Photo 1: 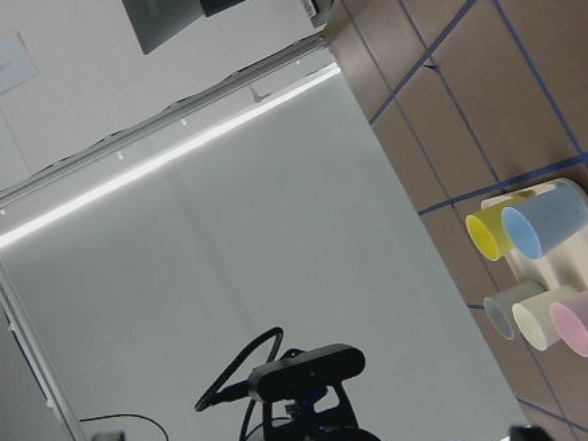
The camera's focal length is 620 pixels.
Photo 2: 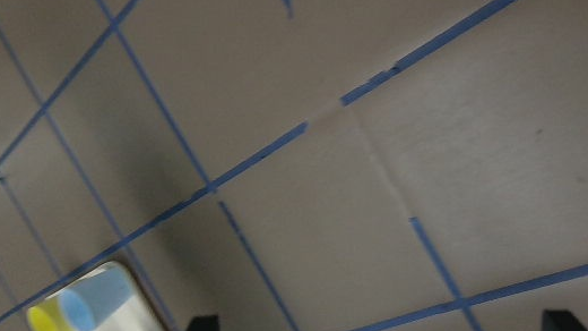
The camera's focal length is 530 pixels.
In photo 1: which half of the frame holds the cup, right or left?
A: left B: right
B: right
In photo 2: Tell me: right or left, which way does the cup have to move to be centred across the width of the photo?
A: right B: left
A: right
